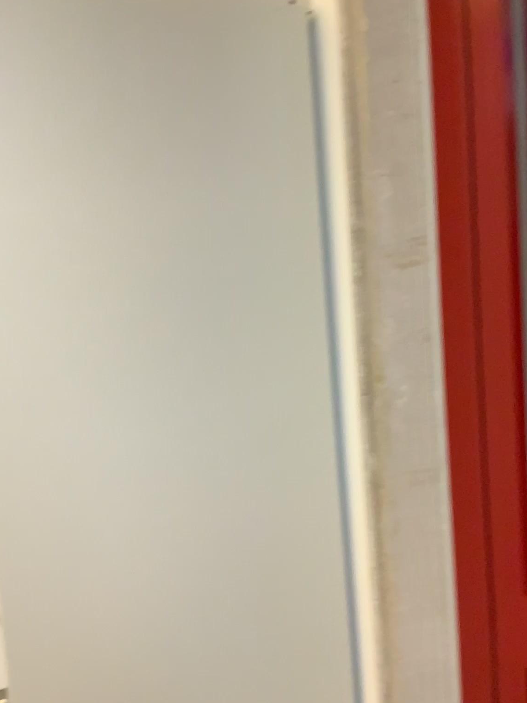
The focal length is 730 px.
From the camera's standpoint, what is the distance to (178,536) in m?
1.01

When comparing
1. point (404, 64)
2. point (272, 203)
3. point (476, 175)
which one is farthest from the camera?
point (272, 203)

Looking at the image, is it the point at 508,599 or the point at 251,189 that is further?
the point at 251,189

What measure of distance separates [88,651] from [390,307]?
2.00ft

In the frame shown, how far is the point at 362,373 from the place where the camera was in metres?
1.05

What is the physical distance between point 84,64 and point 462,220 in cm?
52

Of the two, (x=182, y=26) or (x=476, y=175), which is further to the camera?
(x=182, y=26)

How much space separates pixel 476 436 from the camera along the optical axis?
961 mm

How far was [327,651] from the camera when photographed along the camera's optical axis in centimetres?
112

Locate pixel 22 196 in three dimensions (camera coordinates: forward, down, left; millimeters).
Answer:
(905, -190, 296)

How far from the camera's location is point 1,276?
899 mm

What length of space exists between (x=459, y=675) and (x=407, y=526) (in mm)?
220

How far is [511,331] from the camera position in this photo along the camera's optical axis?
91 cm

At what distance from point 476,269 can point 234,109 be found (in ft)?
1.30

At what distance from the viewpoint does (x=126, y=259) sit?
96 cm

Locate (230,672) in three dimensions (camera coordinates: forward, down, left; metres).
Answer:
(1.05, 0.46, 0.05)

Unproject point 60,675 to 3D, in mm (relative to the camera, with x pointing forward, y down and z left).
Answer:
(952, 420, 263)

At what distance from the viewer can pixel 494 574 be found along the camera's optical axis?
0.96m

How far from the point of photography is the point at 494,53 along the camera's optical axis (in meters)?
0.87

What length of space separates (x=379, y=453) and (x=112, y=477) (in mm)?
372

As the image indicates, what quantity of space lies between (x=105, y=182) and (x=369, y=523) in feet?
2.01

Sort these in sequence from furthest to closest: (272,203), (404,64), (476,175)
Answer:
1. (272,203)
2. (404,64)
3. (476,175)

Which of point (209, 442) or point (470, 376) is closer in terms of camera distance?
point (470, 376)
